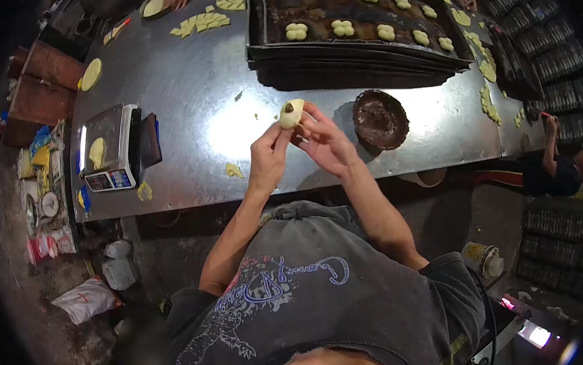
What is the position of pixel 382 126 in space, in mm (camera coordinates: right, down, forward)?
(322, -200, 662)

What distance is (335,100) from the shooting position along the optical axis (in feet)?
2.18

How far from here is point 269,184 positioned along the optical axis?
1.168ft

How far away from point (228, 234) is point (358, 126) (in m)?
0.48

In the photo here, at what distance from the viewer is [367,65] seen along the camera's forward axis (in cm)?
59.2

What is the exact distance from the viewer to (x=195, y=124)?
2.161ft

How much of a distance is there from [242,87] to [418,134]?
2.240 feet

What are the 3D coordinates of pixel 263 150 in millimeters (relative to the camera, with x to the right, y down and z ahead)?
(-48, -55, 346)

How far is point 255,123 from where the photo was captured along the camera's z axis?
663mm

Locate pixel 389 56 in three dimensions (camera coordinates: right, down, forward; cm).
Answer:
(33.1, -43.4, 54.6)

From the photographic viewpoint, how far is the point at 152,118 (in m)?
0.64

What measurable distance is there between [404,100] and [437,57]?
241 millimetres

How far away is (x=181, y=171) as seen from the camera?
65.8 cm

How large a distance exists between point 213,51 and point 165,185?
55.5 cm

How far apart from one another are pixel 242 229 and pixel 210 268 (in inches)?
4.28

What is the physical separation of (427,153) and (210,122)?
82.5 centimetres

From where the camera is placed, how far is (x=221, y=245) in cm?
36.5

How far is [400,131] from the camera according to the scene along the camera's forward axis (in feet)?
1.95
